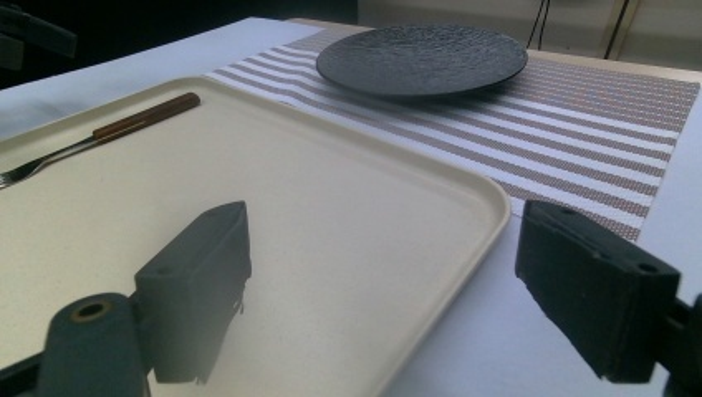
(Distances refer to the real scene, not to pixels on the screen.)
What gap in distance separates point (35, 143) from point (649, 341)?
0.427m

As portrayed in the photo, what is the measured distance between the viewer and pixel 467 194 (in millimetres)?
215

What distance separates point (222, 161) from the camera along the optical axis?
0.895 feet

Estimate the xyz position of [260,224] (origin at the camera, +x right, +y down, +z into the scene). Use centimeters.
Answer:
(-5.3, 1.5, 21.4)

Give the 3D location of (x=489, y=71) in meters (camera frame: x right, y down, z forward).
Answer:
(0.131, -0.119, 0.339)

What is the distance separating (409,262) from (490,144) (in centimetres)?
13.2

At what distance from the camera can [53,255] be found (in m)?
0.207

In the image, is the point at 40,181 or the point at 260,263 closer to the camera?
the point at 260,263

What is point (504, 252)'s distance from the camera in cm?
18.4

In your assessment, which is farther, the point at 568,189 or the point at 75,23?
the point at 75,23

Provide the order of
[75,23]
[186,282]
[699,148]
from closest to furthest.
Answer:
[186,282] → [699,148] → [75,23]

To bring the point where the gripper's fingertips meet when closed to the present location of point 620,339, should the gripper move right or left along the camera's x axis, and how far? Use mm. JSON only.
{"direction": "right", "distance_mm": 42}

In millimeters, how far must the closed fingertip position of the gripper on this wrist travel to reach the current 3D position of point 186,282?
62

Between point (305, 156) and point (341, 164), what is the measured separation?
3.1 cm

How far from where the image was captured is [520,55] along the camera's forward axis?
1.117 feet

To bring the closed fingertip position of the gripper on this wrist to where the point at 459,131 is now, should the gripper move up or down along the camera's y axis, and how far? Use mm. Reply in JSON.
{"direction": "up", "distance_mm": 59}

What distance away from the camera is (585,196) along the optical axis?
0.212m

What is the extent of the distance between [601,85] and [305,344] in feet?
1.140

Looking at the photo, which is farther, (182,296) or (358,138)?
(358,138)

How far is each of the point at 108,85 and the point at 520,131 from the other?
468 millimetres

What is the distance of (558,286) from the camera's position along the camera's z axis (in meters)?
0.081

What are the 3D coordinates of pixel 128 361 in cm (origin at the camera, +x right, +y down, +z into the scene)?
(-3.1, 2.3, 5.0)

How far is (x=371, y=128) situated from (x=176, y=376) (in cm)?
25.1

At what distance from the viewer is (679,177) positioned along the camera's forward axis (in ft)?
0.716

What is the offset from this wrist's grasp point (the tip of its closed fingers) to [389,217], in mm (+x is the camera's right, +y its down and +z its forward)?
(14, 5, 95)

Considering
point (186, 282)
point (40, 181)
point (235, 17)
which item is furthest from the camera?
point (235, 17)

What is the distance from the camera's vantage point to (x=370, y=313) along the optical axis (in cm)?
16.0
